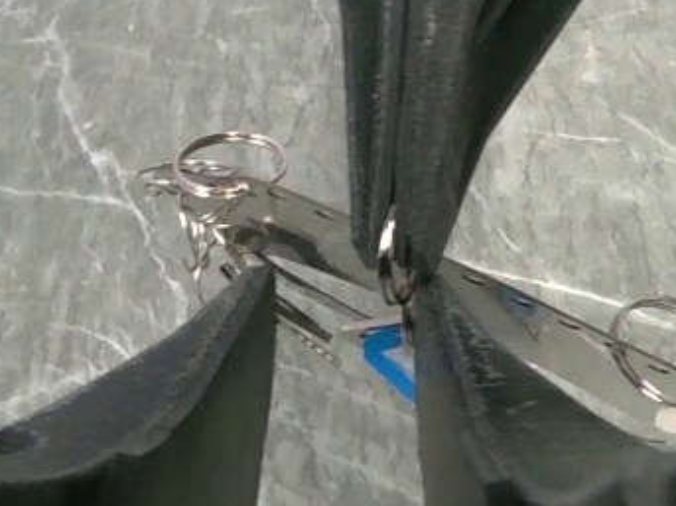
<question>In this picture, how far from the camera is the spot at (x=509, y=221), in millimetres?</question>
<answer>around 400 mm</answer>
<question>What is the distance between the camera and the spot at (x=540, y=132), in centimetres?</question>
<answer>around 41.1 cm</answer>
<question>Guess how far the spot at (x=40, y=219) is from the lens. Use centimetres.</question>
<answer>around 53.6 cm</answer>
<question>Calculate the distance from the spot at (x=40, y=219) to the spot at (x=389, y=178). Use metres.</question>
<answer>around 0.446 m</answer>
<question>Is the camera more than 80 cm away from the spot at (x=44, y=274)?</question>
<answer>no</answer>
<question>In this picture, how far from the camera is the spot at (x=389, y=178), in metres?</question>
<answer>around 0.133 m</answer>
